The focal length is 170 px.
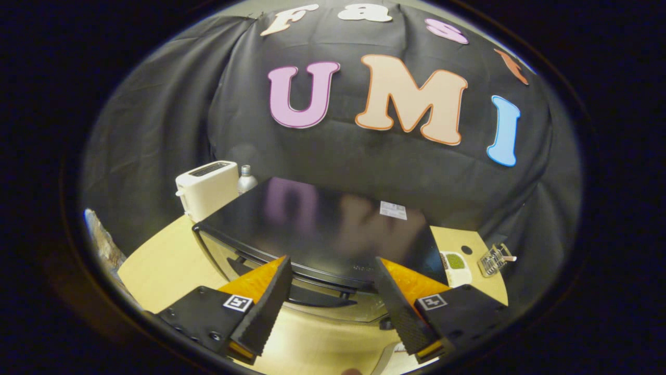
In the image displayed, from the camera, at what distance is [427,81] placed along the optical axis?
354 mm

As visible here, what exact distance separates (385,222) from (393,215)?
0.027 meters

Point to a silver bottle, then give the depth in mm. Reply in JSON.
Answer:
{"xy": [246, 179], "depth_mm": 393}

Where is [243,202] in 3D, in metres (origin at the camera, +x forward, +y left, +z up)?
(0.227, 0.138, -0.014)

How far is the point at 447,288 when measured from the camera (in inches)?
2.96

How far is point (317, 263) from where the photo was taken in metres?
0.153

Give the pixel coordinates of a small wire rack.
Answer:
(494, 259)

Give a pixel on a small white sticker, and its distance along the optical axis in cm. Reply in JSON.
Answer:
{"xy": [393, 210], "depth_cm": 27.1}

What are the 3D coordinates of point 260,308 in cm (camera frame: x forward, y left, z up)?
(6.3, 4.0, -6.8)

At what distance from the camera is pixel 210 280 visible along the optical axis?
240mm

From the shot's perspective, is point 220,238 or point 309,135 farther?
point 309,135

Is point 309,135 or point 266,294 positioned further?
point 309,135

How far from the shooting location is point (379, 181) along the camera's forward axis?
1.869 ft

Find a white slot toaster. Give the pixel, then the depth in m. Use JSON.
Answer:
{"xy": [208, 188], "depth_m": 0.376}

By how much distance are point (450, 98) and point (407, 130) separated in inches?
8.30

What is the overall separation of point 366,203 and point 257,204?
0.171 metres

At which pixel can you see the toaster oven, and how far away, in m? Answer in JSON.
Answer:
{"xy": [322, 229], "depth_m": 0.204}

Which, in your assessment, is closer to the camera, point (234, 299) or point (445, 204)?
point (234, 299)

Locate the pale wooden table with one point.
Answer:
[161, 265]

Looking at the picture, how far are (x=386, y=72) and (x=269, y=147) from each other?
1.721 ft

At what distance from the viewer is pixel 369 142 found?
1.694ft

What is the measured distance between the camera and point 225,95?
50.2cm

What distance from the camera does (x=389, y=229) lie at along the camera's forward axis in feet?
0.720
